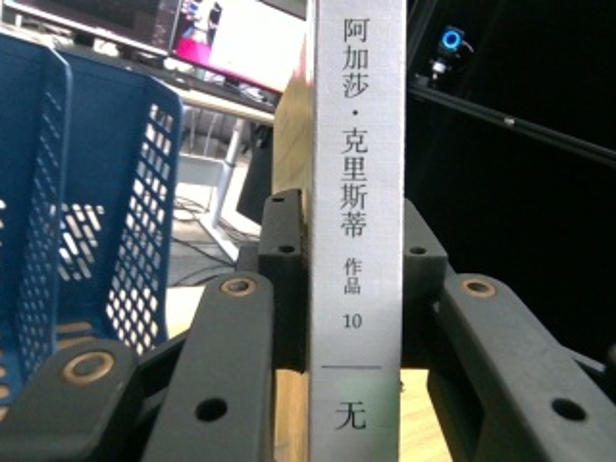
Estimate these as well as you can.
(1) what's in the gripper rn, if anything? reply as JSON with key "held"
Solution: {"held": "book with a silver-grey spine and Chinese text"}
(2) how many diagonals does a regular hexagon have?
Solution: A regular hexagon has 9 diagonals.
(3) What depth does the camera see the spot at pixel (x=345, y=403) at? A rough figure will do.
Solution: 0.07 metres
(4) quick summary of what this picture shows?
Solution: A dark gripper holds a silver-spined book with Chinese text upright, with a blue perforated holder on the left and monitors in the background.
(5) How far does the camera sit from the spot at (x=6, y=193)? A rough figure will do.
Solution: 0.35 metres
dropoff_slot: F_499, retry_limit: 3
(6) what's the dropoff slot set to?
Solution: F_499
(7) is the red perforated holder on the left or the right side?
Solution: Left, but it's blue, not red.
